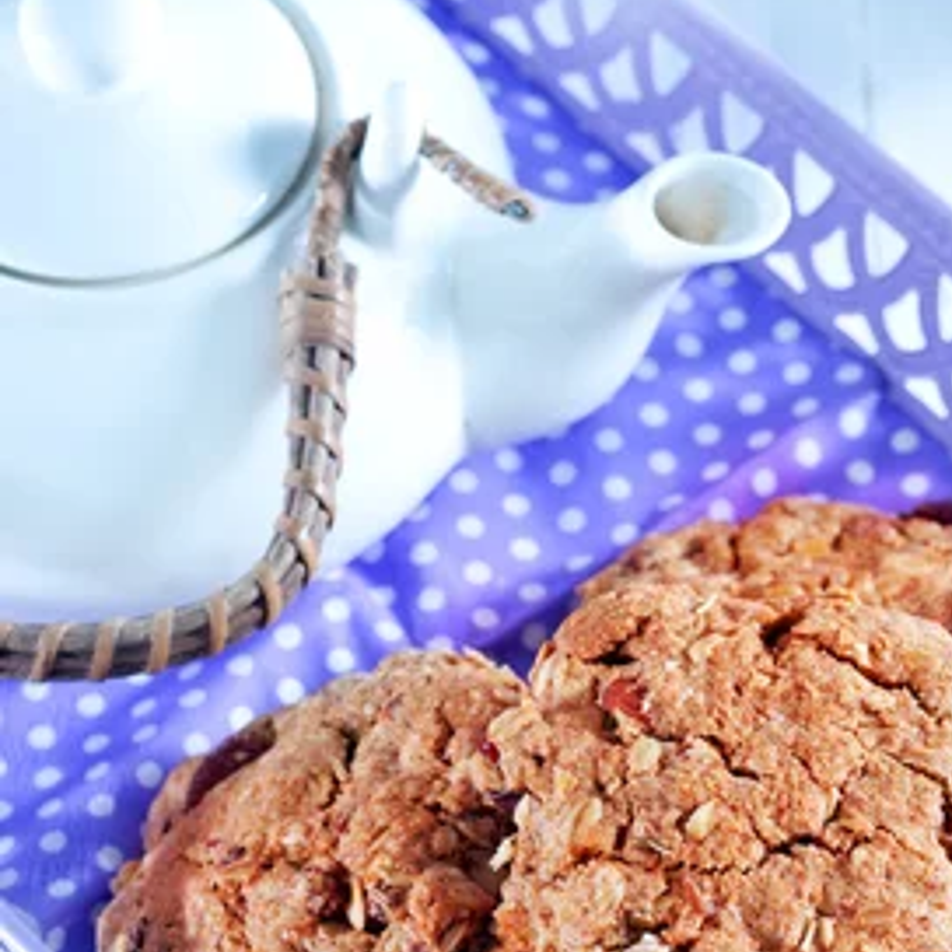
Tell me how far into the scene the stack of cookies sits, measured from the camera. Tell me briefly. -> It's about 545 millimetres away.
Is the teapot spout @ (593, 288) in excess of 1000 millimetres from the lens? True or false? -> false
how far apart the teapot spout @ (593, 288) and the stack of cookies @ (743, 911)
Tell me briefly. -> Close to 91 millimetres.
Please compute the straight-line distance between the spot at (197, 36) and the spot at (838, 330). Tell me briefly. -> It's about 143 millimetres.
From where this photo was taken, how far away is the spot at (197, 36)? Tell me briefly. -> Looks like 563 millimetres.
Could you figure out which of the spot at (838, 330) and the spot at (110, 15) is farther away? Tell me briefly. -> The spot at (838, 330), by depth.
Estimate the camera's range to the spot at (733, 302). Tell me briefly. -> It's about 672 millimetres away.
